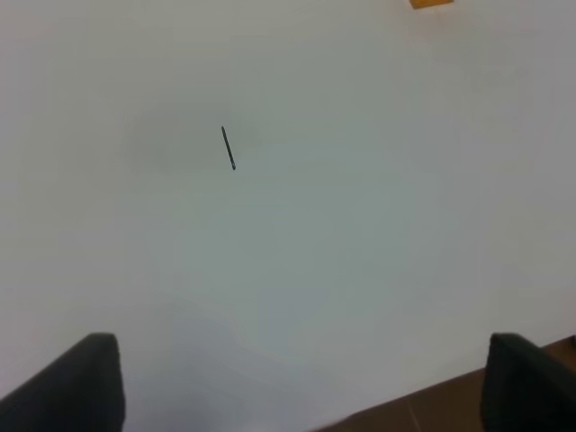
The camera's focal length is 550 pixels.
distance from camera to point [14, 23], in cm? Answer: Roughly 43.9 centimetres.
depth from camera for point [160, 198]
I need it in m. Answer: Roughly 0.385 metres from the viewpoint.
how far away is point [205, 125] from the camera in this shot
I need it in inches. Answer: I'd say 16.3 inches.
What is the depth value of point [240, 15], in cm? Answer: The camera is 46.4 centimetres from point [240, 15].
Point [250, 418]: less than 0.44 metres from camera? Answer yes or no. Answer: yes
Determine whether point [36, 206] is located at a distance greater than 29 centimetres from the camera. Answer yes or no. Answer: yes
